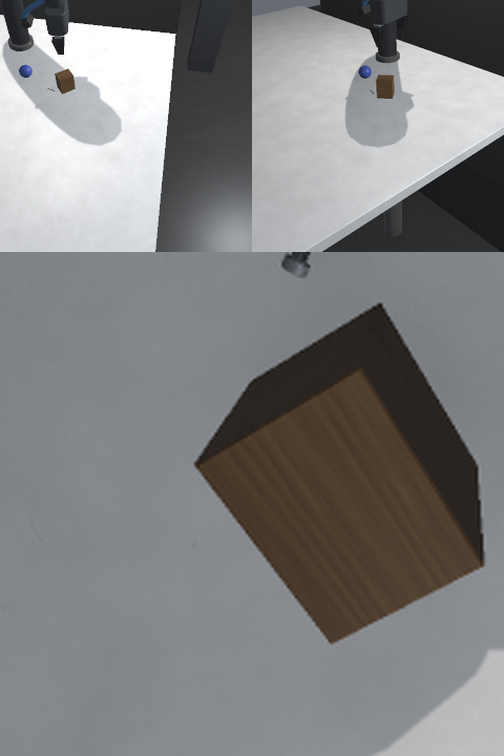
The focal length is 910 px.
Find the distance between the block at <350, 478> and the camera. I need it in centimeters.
18.0 cm

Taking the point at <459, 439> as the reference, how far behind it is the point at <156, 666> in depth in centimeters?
5.1 cm

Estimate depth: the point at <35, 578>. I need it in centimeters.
27.5 cm

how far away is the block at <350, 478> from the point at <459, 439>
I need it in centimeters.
6.0 cm

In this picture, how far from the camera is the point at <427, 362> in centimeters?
22.9 cm

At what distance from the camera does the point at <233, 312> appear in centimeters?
23.4 cm

